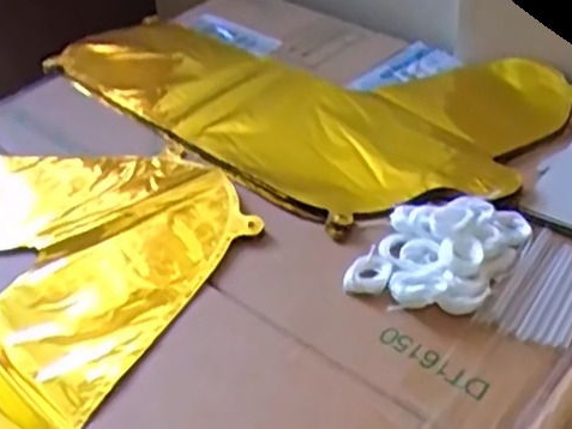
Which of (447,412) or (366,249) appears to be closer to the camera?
(447,412)

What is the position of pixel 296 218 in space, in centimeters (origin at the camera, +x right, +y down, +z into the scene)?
(0.7, 0.3, 49.8)

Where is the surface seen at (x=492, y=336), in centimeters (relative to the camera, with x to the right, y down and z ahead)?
(11.4, 6.7, 41.6)

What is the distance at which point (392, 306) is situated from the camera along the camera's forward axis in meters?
0.432

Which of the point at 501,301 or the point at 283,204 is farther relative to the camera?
the point at 283,204

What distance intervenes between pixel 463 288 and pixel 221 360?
0.468ft

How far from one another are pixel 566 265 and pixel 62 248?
0.312 m

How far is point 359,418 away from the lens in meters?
0.379

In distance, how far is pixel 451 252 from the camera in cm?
44.2

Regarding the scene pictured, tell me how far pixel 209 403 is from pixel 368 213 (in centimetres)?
17.4

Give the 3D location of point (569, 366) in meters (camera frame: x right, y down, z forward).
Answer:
(0.151, 0.081, 0.400)

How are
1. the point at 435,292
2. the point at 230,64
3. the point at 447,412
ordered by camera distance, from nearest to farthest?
the point at 447,412
the point at 435,292
the point at 230,64

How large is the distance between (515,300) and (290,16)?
0.422 m

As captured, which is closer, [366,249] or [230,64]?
[366,249]

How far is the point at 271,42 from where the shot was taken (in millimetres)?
694

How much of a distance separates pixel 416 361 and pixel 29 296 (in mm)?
230

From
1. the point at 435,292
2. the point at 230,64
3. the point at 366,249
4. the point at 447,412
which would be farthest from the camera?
the point at 230,64

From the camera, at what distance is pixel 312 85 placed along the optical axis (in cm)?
63.1

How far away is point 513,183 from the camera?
49.8 cm

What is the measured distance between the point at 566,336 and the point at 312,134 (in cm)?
24.7

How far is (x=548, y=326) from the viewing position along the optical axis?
41.8cm

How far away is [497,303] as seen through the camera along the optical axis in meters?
0.428

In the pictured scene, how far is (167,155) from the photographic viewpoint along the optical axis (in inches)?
21.88
